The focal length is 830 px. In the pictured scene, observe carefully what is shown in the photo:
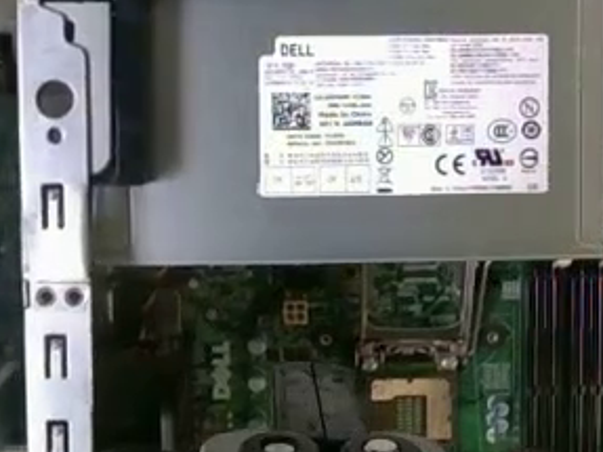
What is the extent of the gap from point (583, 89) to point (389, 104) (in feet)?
0.17

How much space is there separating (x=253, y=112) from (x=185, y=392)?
0.601 ft

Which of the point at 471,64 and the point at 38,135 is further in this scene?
the point at 471,64

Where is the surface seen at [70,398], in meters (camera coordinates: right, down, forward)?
(-0.059, 0.043, 0.210)

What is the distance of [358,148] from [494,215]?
41 mm

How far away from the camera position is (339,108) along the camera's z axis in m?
0.22

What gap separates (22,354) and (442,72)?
215 millimetres

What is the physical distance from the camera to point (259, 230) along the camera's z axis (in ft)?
0.73

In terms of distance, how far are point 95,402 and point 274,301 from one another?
0.536 feet

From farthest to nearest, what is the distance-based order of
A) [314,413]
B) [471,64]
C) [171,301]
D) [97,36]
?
[171,301], [471,64], [97,36], [314,413]

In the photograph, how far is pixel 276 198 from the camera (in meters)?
0.22

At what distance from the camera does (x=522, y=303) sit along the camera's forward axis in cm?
37.8

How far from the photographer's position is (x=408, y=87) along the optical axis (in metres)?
0.22

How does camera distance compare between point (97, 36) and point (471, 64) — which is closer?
point (97, 36)

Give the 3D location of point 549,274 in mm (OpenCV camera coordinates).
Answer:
(108, 21, 371)

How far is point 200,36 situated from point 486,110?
0.08m

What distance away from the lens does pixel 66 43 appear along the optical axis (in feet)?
0.66

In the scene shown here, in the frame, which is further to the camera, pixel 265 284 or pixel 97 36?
pixel 265 284

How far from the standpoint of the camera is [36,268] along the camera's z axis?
0.676ft

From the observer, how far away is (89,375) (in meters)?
0.21

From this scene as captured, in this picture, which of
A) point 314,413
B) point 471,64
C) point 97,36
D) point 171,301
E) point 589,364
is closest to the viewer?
point 314,413

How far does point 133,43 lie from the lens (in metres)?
0.21

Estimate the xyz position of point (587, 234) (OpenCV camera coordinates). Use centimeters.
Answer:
(7.7, 0.2, 23.1)
